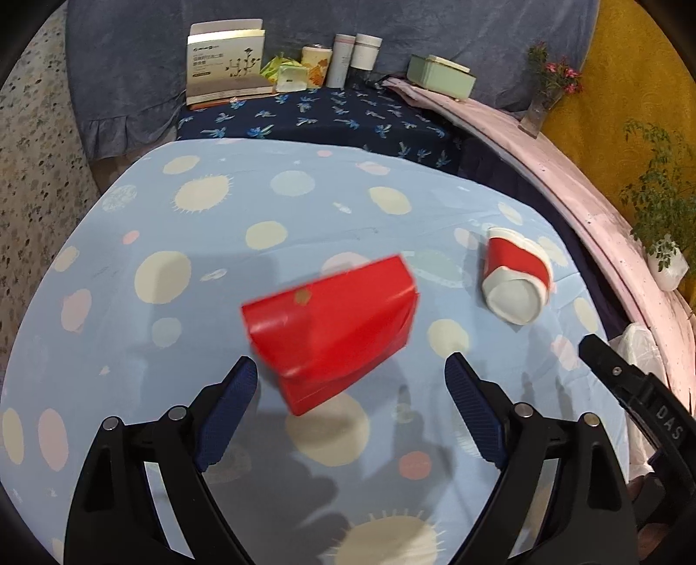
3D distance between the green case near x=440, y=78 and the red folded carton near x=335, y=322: 33.4 inches
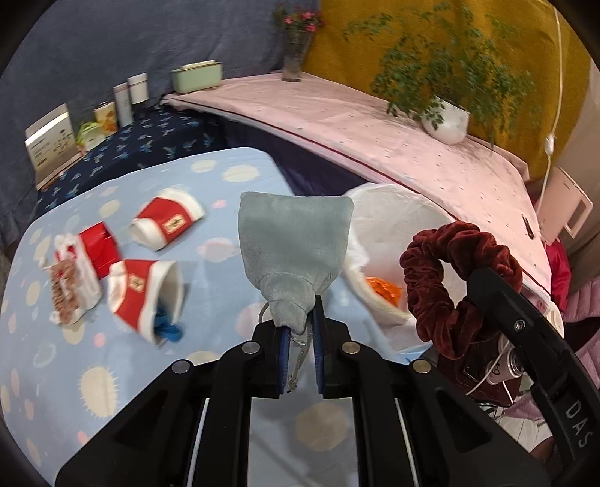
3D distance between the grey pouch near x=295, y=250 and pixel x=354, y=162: 13.9 inches
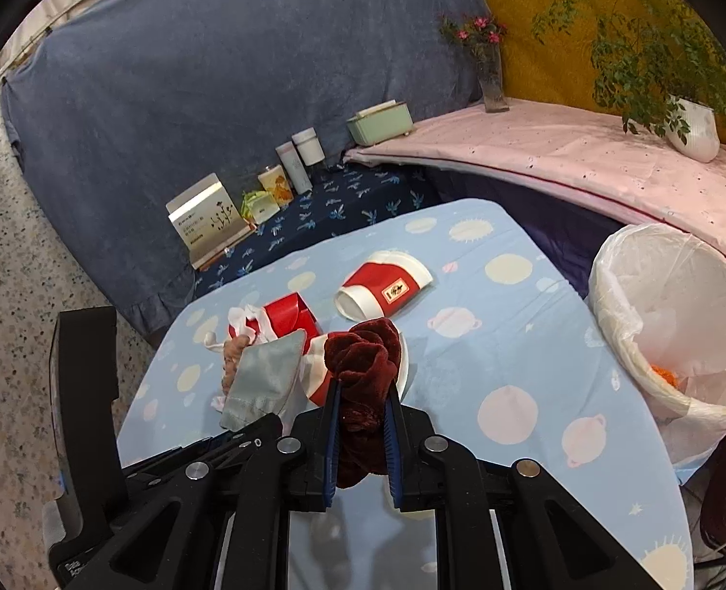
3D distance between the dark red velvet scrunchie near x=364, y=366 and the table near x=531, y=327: 7.4 inches
